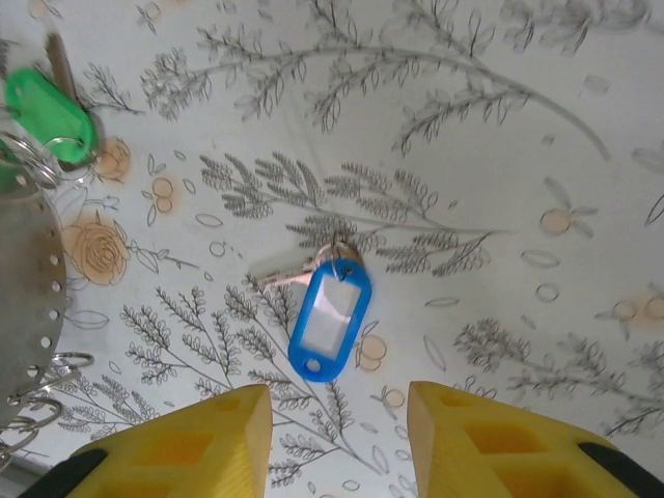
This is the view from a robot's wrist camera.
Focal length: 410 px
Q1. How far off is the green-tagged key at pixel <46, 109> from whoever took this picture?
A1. 6.2 inches

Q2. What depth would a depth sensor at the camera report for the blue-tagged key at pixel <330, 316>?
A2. 5.8 inches

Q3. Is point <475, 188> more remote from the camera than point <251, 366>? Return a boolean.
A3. false

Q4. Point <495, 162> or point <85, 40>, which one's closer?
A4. point <495, 162>

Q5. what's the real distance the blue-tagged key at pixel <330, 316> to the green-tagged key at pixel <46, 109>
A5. 5.4 inches

